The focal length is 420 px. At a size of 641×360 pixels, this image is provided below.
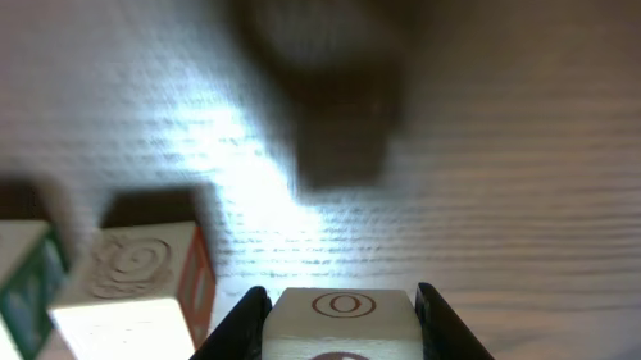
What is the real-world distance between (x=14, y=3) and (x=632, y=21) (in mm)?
145

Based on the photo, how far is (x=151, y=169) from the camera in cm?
11.5

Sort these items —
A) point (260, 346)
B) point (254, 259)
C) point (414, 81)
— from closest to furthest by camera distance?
point (260, 346) < point (414, 81) < point (254, 259)

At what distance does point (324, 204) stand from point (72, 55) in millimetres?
75

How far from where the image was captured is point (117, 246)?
118 mm

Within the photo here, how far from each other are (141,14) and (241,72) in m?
0.03

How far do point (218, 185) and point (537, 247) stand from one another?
107 mm

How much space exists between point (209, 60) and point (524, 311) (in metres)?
0.14

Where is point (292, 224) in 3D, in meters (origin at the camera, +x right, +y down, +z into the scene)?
(-0.008, 0.014, 0.128)

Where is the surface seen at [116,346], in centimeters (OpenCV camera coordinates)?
(-5.2, 4.3, 10.9)

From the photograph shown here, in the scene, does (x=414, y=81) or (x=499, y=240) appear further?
(x=499, y=240)

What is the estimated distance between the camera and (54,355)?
0.507ft

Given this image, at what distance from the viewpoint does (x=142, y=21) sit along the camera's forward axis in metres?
0.09

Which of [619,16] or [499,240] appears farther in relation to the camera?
[499,240]

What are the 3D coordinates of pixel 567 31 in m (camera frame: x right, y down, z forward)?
(0.061, -0.037, 0.100)

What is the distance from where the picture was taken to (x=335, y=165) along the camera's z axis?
0.386ft

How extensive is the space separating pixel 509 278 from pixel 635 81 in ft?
0.25

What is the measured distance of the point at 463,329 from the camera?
0.07 meters

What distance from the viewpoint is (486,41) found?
10.1cm

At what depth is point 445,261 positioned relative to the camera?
0.459ft

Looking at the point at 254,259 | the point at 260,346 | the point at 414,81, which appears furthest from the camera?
the point at 254,259

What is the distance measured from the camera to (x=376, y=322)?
8.1 cm

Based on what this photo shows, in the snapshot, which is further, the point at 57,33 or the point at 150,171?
the point at 150,171
